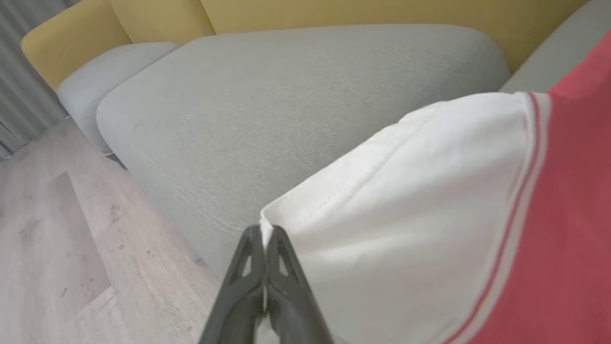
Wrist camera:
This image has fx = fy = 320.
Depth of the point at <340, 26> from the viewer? Maybe 30 inches.
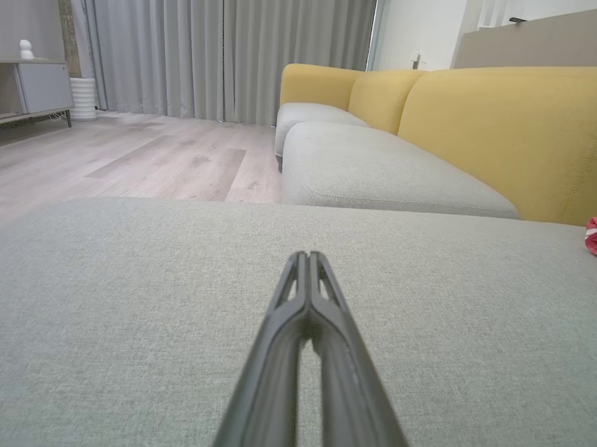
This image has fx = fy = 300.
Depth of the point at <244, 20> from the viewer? Maybe 124 inches.
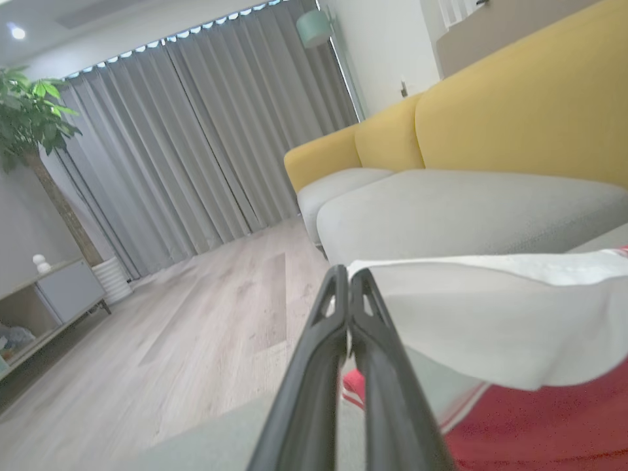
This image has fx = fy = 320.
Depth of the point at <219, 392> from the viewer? Maybe 40 inches.
